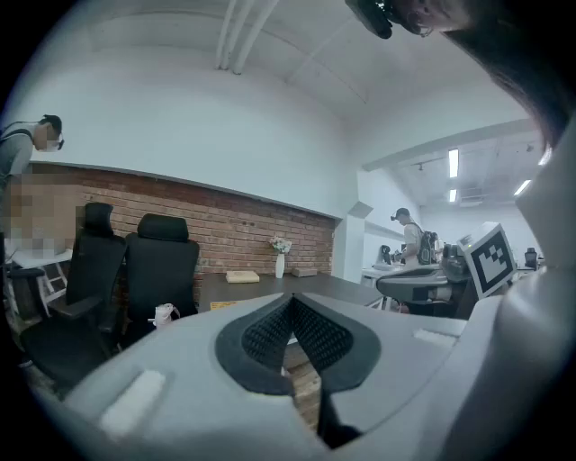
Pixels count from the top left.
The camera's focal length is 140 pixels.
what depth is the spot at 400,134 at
around 46.3 in

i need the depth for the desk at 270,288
around 34.2 in

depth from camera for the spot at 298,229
around 56.6 in

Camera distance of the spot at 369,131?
around 59.9 in

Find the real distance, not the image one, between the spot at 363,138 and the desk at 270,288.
around 85.9 in

